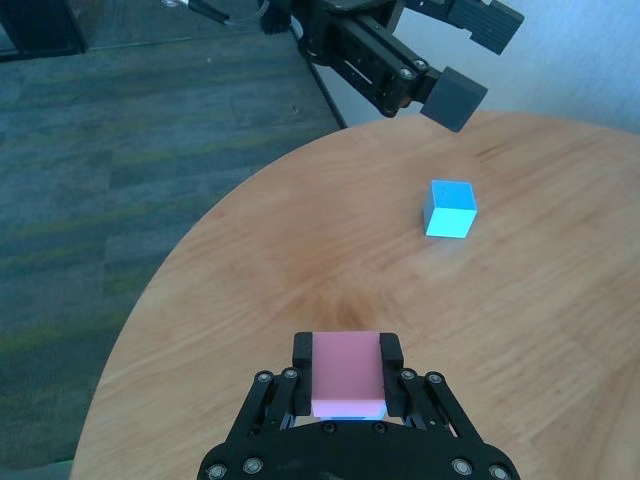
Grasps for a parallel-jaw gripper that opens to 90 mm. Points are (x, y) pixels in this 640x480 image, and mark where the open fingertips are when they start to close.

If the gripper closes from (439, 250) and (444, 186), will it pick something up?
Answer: Yes

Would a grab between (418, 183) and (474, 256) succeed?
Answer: Yes

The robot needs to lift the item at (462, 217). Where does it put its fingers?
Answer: [[410, 213], [479, 219]]

